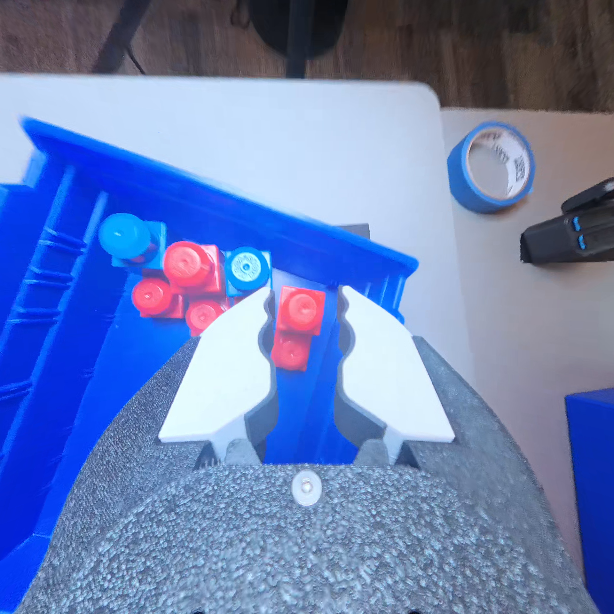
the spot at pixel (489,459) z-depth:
2.3 inches.
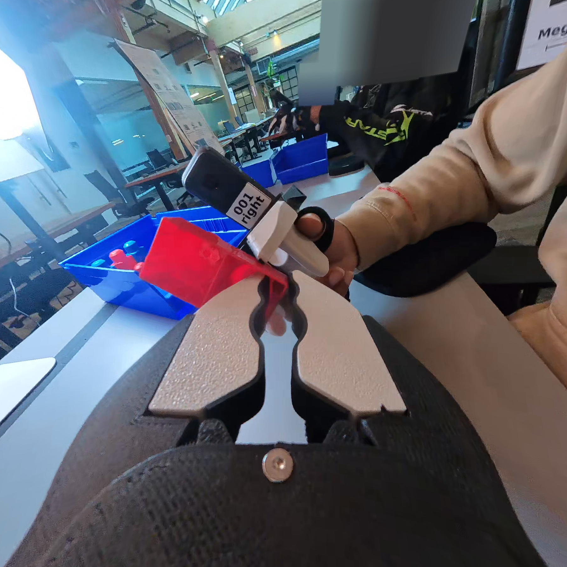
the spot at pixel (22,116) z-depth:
19.4 inches.
